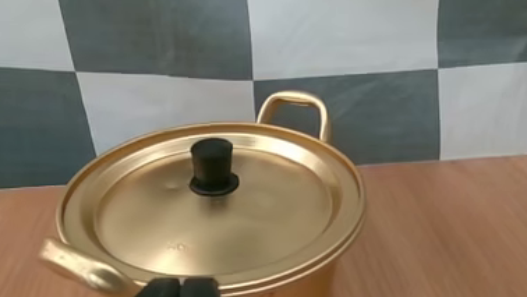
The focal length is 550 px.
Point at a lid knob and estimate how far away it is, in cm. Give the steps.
Pixel: (212, 152)
Edge pixels: (214, 138), (214, 195)
Apparent span = 195 - 138 = 57 px
Physical span: about 3.3 cm
Depth = focal length * physical span / apparent span = 550 * 3.3 / 57 = 31.8 cm
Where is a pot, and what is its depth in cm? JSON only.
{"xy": [250, 205], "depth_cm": 29.7}
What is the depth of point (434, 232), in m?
0.379
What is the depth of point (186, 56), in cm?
45.1
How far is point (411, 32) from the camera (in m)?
0.448
